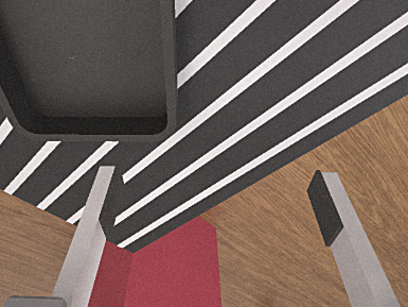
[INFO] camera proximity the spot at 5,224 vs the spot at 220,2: The spot at 220,2
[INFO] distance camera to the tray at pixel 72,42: 18 cm
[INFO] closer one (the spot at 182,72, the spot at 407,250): The spot at 182,72
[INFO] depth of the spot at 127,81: 19 cm
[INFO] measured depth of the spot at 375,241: 207 cm
